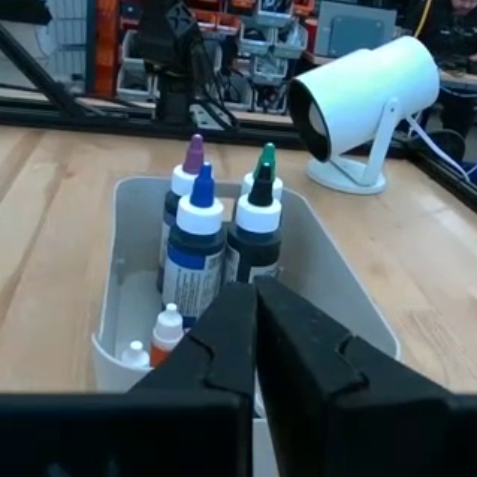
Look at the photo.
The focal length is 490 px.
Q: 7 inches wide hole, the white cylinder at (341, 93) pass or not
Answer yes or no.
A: yes
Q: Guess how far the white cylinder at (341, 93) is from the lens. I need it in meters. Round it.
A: 0.54 meters
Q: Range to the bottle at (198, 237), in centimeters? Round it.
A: 29 centimeters
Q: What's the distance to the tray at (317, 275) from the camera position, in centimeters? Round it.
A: 32 centimeters
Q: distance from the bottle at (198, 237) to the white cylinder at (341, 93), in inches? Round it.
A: 13 inches
